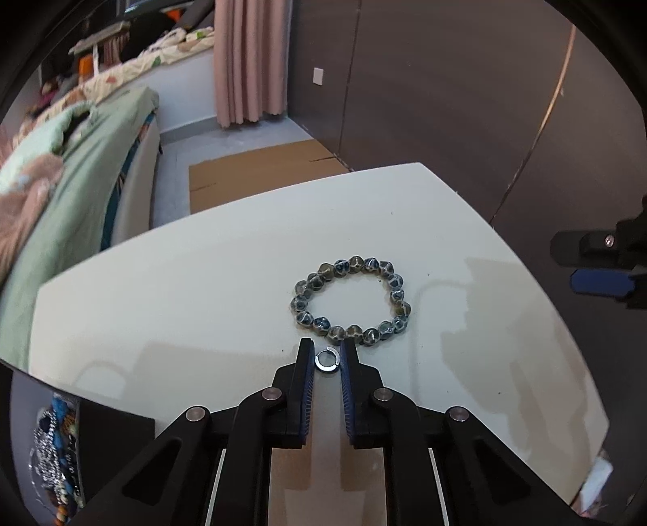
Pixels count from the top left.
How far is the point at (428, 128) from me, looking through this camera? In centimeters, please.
About 56.1 centimeters.
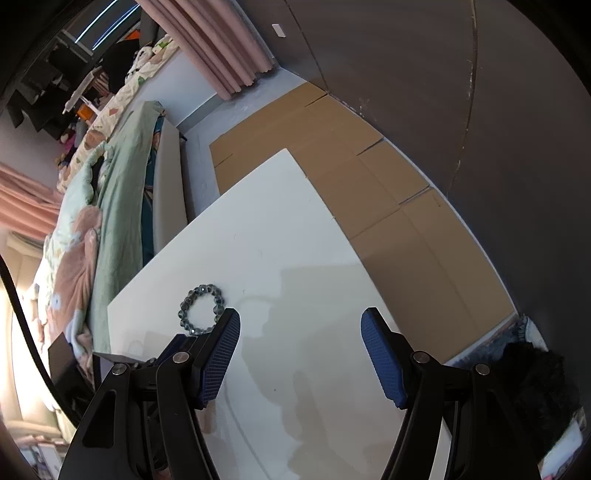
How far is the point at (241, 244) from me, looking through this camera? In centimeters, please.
About 22.4 centimeters.
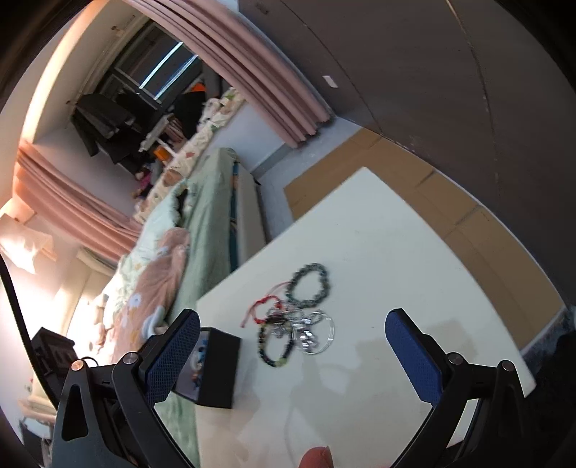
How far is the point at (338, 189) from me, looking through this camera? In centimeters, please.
About 33.8 centimeters.
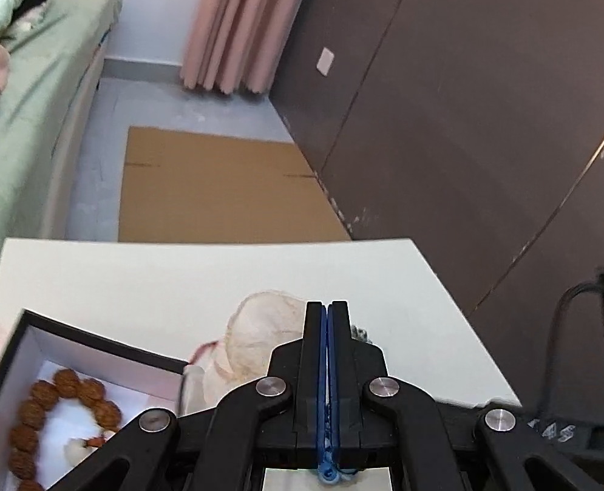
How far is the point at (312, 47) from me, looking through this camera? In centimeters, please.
About 136.3 centimeters.
